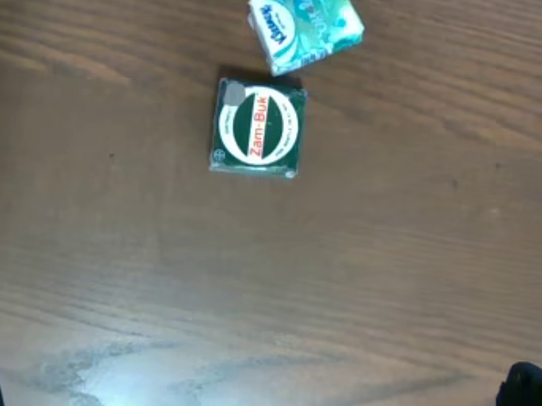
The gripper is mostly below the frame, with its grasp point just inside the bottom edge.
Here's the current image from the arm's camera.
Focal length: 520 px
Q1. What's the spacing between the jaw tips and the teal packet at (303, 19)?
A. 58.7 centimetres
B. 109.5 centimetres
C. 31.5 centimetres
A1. C. 31.5 centimetres

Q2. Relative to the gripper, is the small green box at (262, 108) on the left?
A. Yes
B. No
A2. B. No

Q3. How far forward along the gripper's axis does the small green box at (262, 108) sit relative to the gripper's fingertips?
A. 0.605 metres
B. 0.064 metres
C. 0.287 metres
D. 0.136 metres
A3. C. 0.287 metres

